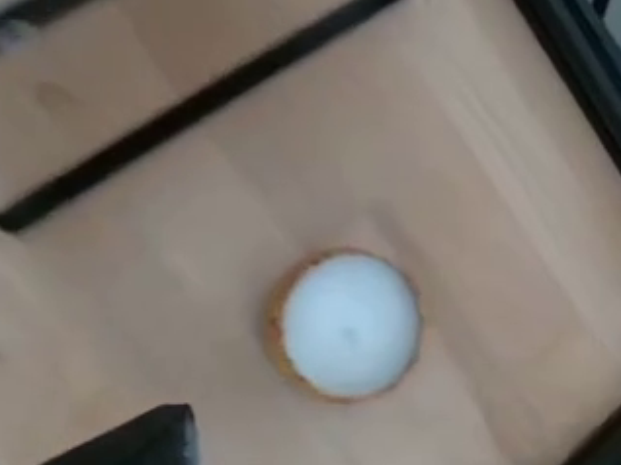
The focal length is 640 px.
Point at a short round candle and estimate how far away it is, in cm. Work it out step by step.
Pixel: (346, 325)
Endpoints: (349, 253), (349, 397)
Apparent size = 397 - 253 = 144 px
Real size ≈ 5.6 cm
Depth = focal length * real size / apparent size = 640 * 5.6 / 144 = 24.9 cm
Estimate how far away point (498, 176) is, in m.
0.304
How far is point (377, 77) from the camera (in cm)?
28.7
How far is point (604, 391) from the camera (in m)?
0.321
